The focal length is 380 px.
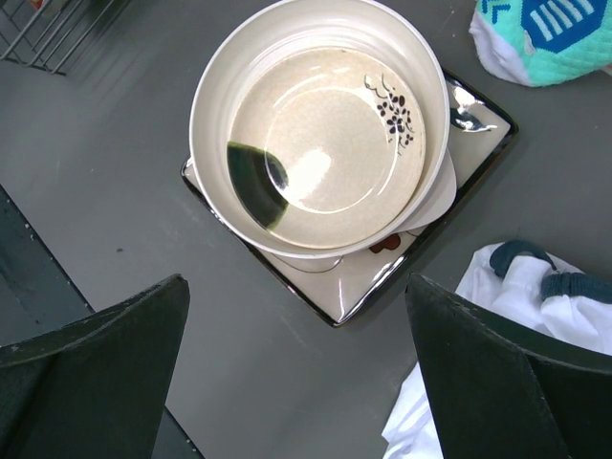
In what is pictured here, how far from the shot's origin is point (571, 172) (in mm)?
275

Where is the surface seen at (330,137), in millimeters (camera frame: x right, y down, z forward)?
(19, -75, 293)

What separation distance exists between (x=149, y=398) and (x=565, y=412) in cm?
10.4

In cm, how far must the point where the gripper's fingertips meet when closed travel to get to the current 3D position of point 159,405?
6.3

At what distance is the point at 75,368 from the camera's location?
0.075m

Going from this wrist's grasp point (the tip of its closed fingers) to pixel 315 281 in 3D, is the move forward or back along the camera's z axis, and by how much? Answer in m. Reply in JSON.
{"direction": "forward", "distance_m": 0.160}

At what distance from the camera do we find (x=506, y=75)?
28.5 centimetres

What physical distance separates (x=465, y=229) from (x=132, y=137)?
13.43 inches

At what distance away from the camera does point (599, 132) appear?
27.2cm

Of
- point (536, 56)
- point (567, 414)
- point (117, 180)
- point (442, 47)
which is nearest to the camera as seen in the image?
point (567, 414)

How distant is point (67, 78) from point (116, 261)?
0.747ft

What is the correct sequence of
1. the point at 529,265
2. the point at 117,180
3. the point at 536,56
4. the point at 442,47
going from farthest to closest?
the point at 117,180, the point at 442,47, the point at 536,56, the point at 529,265

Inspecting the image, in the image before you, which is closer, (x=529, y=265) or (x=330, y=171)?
(x=529, y=265)

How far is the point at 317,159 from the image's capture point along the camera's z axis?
295mm

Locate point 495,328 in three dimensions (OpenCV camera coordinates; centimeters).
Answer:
(4.7, 2.3, 9.1)

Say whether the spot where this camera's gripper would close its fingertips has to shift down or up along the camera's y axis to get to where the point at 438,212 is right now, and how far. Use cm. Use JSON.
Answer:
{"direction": "up", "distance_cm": 3.4}

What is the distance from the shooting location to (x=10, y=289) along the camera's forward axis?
1.382 feet

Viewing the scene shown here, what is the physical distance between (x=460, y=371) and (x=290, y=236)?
200 millimetres

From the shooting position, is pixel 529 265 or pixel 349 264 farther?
pixel 349 264

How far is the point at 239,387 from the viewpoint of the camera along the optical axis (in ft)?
1.107

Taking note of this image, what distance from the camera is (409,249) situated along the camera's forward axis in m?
0.289

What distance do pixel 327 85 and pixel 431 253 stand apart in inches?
6.15

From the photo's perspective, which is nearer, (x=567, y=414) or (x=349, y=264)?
(x=567, y=414)

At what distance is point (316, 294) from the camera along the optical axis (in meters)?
0.307

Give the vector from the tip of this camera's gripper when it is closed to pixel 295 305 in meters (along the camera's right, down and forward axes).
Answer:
(-0.005, 0.044, 0.179)

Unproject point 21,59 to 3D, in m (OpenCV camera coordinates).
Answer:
(-0.350, -0.213, 0.456)

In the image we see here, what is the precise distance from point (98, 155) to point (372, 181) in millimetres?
309
